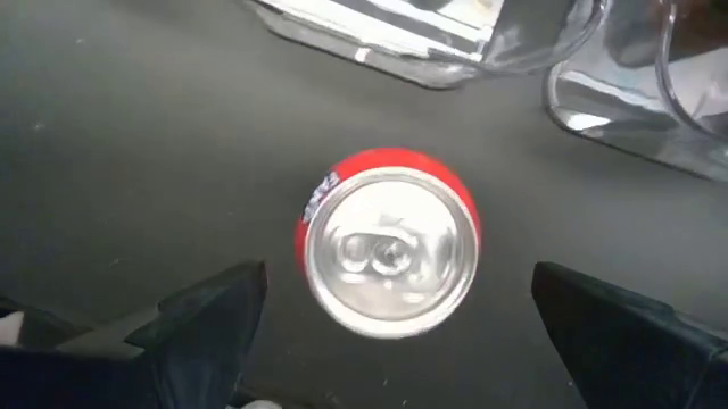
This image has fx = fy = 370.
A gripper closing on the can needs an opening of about 60 millimeters.
